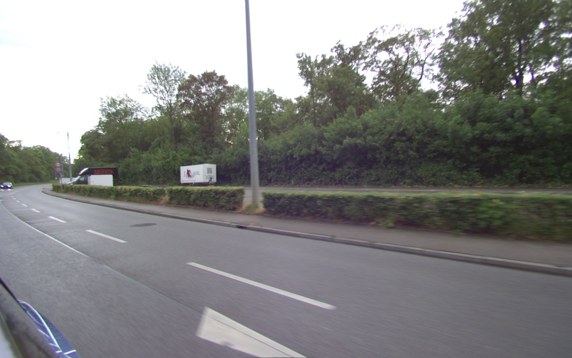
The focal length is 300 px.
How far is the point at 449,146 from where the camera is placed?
69.1 feet

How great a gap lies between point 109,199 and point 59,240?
15560mm

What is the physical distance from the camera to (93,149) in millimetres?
78225

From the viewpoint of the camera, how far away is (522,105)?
18.5 metres

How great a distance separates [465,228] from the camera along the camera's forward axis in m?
6.64

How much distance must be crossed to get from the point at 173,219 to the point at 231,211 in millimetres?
2310

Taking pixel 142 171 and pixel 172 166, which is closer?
pixel 172 166

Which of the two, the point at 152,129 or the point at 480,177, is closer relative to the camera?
the point at 480,177

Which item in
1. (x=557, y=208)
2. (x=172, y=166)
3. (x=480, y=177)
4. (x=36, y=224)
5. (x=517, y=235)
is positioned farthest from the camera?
(x=172, y=166)

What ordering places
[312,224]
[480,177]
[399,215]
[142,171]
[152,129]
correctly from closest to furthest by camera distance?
[399,215]
[312,224]
[480,177]
[142,171]
[152,129]

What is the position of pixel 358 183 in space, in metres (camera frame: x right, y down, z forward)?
(6.92, 0.48, 26.78)

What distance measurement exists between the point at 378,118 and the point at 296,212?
17968mm

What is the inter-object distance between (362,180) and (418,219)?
19.7m

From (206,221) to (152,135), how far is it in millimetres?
55592

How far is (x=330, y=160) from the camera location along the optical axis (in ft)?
90.6

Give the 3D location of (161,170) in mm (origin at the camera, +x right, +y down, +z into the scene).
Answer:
(-18327, -1045, 45266)

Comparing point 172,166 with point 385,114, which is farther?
point 172,166

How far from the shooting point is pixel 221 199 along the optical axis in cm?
1277

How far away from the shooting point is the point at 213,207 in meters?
12.9

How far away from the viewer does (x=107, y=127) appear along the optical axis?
191 ft

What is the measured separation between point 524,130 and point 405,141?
23.6 ft

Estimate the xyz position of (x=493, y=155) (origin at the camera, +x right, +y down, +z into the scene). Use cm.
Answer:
(1396, -146, 1957)

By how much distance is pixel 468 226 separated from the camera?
659 cm
